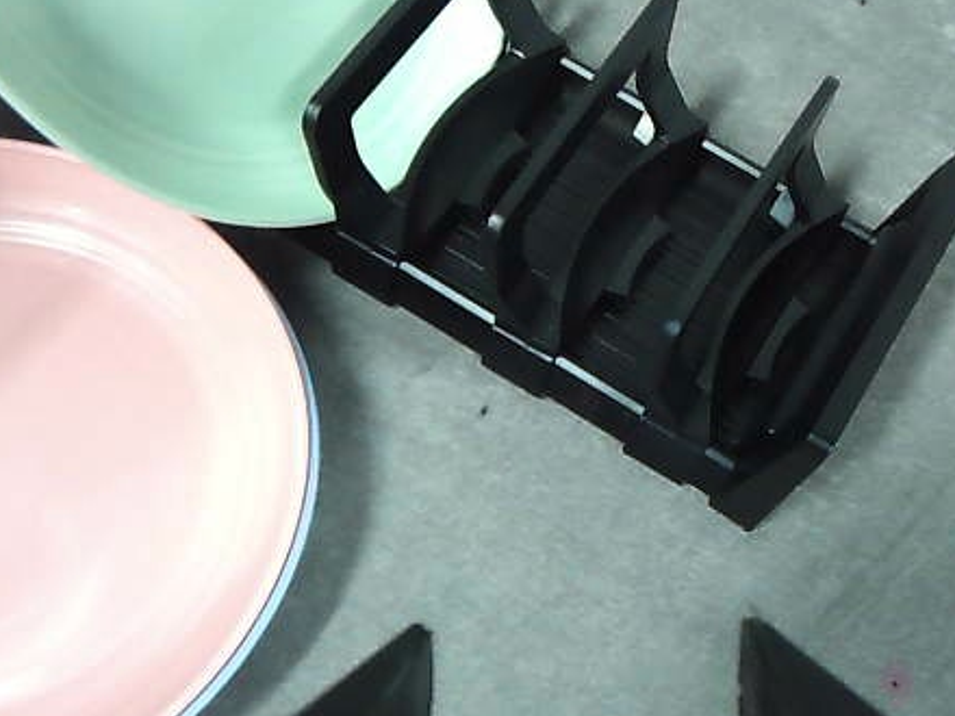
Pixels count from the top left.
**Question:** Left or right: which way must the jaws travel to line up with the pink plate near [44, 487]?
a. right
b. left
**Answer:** b

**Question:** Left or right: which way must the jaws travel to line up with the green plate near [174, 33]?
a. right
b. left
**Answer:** b

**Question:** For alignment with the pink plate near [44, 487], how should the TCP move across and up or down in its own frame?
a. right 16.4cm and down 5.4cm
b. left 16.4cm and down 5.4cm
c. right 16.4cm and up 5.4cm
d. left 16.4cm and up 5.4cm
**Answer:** b

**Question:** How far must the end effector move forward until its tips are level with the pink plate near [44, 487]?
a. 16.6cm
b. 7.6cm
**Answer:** a

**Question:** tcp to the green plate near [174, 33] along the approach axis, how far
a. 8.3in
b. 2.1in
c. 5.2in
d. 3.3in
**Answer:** a

